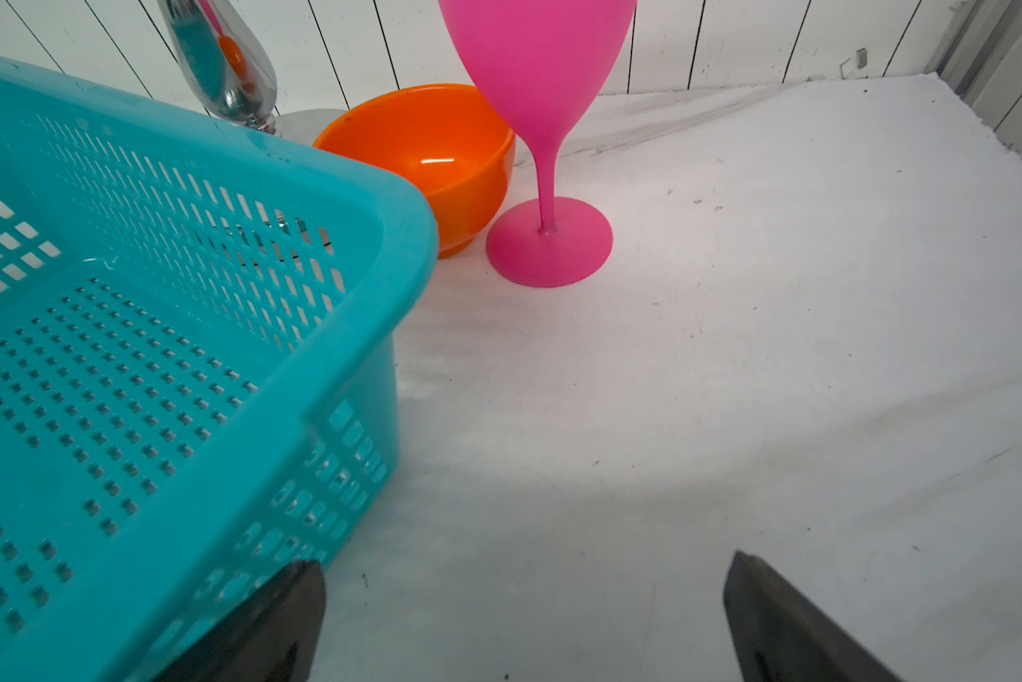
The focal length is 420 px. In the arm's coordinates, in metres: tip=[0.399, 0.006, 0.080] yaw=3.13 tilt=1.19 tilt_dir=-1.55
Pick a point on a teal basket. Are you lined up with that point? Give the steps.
Teal basket: at (180, 273)
Going straight down, the gripper lands at: (539, 638)
Offset right in the picture ≈ -0.188 m
Offset up in the picture ≈ 0.151 m
Picture right, in the arm's axes = (cos(yaw), sin(yaw)) = (cos(3.13), sin(3.13)) = (-1.000, 0.012)
Picture up, in the arm's axes = (-sin(yaw), cos(yaw)) = (-0.012, -1.000)
Move = offset right × picture right + offset up × picture up = -0.188 × (-1.000, 0.012) + 0.151 × (-0.012, -1.000) = (0.186, -0.153) m
New position = tip + move = (0.399, 0.006) + (0.186, -0.153) = (0.585, -0.147) m
Length of the move = √(0.186² + (-0.153)²) = 0.241 m
Lined up (within 0.02 m)? 0.241 ≥ 0.02, so no
